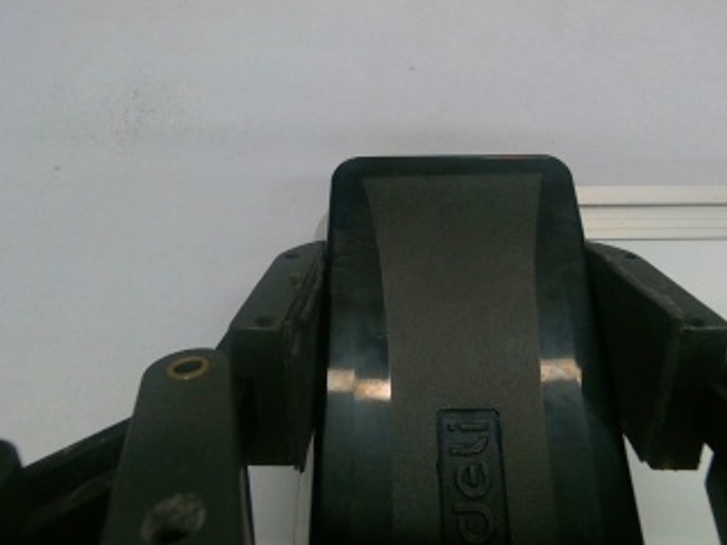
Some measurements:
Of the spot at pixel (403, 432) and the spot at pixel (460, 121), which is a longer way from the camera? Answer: The spot at pixel (460, 121).
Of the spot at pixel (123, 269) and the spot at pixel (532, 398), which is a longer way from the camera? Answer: The spot at pixel (123, 269).
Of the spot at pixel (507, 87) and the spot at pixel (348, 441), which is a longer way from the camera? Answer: The spot at pixel (507, 87).
